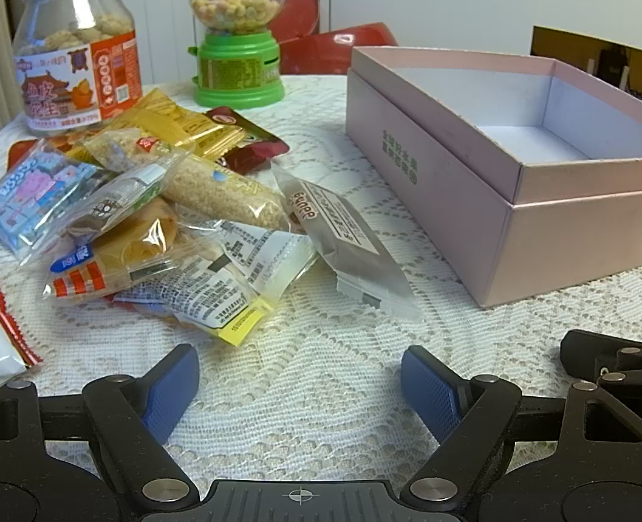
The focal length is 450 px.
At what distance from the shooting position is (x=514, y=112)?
0.36 meters

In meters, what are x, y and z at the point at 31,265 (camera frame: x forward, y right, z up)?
(0.202, -0.149, -0.003)

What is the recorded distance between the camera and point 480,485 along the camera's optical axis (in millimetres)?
66

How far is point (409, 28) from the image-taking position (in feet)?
2.54

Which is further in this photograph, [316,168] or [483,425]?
[316,168]

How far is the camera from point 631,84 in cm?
121.9

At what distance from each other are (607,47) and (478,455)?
1.58 meters

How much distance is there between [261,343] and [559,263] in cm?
13.5

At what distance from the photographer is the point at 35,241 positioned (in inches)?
8.46

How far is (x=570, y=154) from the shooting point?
13.06 inches

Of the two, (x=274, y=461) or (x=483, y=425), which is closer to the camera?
(x=483, y=425)

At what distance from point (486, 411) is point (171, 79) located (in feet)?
2.29

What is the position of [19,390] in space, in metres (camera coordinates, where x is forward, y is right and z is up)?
(0.081, -0.066, -0.029)

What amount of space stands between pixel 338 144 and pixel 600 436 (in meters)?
0.27

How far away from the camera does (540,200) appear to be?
0.533 feet

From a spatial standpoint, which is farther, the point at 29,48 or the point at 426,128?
the point at 29,48

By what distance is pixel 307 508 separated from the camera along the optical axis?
5.8 centimetres

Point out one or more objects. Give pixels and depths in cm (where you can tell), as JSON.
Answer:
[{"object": "dark round cake", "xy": [347, 242], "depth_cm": 19.0}, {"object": "puffed rice bar", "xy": [225, 196], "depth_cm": 20.6}, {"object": "white lace tablecloth", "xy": [310, 364]}, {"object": "green gumball dispenser", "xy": [239, 29], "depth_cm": 35.7}]
